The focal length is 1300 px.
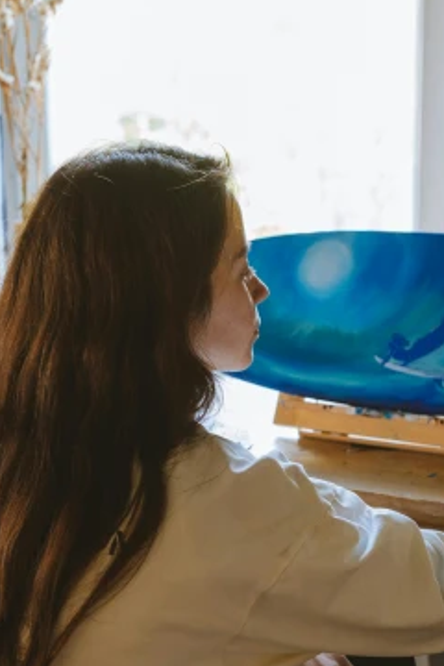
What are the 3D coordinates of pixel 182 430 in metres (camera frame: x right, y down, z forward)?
(-0.03, 0.08, 1.04)

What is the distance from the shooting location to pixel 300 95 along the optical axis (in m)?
2.45

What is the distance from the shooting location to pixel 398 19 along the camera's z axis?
2402 mm

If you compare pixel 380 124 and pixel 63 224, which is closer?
pixel 63 224

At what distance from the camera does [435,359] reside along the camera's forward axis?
1.53 meters

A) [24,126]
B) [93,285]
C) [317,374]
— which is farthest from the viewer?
[24,126]

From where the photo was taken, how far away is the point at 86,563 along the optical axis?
0.98 m

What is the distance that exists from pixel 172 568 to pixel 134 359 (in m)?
0.17

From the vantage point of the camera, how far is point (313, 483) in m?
1.08

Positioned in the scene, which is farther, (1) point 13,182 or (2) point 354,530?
(1) point 13,182

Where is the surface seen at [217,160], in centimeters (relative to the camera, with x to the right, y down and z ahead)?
(0, -15, 112)

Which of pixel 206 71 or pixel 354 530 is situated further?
pixel 206 71

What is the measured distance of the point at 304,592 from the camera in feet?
3.32

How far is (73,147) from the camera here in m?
2.48

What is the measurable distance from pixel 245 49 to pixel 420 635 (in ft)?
5.18

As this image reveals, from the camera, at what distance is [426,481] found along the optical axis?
1.50 metres

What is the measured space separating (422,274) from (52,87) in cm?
116

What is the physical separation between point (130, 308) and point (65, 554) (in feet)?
0.64

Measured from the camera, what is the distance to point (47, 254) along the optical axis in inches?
40.7

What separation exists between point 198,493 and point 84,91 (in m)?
1.58

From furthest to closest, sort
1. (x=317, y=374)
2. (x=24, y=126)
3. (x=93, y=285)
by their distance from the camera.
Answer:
1. (x=24, y=126)
2. (x=317, y=374)
3. (x=93, y=285)

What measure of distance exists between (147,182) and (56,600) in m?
0.34

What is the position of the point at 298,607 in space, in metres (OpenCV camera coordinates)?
(0.06, 0.22, 1.02)
